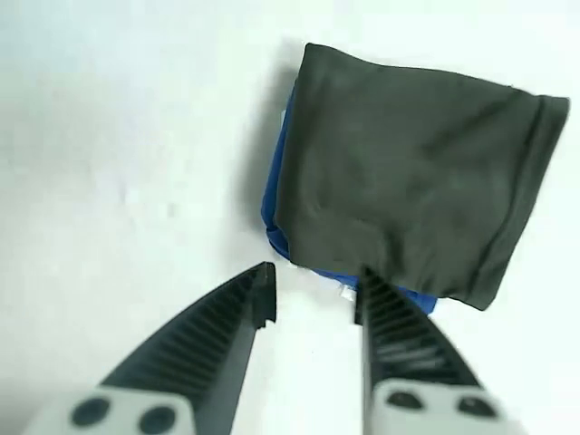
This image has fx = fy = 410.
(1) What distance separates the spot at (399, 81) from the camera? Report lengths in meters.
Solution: 0.278
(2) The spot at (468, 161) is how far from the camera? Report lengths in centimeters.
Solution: 27.4
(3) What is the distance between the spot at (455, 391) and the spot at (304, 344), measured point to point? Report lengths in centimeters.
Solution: 23.5
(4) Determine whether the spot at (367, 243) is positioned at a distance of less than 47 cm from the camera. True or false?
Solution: true
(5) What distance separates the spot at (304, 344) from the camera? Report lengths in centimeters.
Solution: 30.3
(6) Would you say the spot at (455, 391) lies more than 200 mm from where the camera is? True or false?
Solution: false
